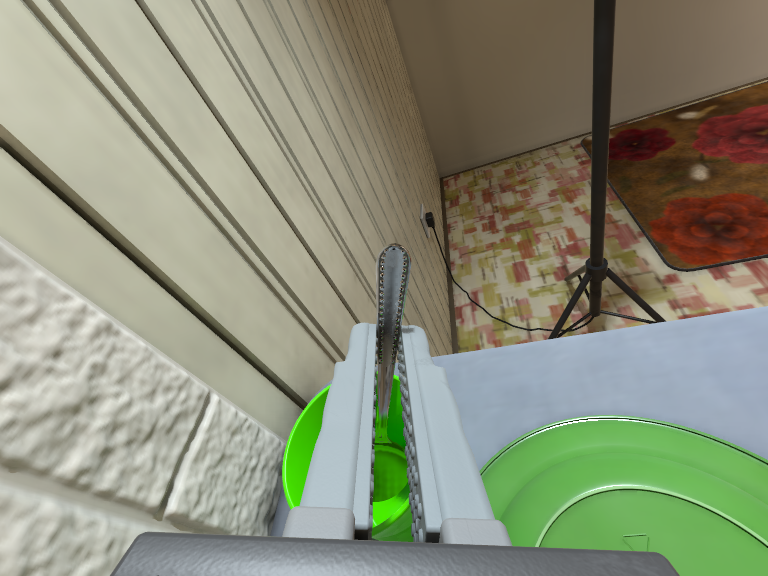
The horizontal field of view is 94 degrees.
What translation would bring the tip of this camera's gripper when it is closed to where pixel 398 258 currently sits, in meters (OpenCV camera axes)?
(0.004, -0.037, -0.020)

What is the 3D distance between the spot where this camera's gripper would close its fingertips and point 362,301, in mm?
368

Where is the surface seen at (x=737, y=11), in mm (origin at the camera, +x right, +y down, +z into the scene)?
(1364, -1067, 1387)

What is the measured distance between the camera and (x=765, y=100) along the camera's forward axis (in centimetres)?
143.0

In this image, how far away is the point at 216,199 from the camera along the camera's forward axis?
0.29 meters

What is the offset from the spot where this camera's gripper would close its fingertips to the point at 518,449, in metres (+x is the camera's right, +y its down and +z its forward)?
(0.084, 0.078, 0.062)

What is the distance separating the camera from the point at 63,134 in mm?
188

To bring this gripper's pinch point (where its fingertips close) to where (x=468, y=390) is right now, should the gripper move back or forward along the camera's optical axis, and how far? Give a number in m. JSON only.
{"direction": "forward", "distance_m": 0.110}

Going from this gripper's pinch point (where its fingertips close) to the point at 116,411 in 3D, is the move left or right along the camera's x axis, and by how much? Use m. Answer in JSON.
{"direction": "left", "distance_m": 0.135}

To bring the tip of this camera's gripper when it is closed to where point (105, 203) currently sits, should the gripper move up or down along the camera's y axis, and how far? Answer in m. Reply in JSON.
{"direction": "up", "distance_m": 0.072}

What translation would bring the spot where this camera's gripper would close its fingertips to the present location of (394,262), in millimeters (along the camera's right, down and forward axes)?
(3, -35, -19)

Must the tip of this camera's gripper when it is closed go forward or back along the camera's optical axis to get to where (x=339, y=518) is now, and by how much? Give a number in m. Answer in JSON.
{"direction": "back", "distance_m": 0.101}

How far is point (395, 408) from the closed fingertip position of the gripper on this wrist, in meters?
0.08

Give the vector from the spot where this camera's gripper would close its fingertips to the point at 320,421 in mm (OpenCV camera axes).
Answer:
(-40, 57, 53)

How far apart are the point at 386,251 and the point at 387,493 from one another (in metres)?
0.16

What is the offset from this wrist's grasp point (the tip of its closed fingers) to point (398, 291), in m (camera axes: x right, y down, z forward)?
(0.005, -0.023, -0.013)

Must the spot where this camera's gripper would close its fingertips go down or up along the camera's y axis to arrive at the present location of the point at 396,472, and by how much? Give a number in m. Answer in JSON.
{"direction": "down", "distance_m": 0.084}

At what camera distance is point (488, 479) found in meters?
0.22
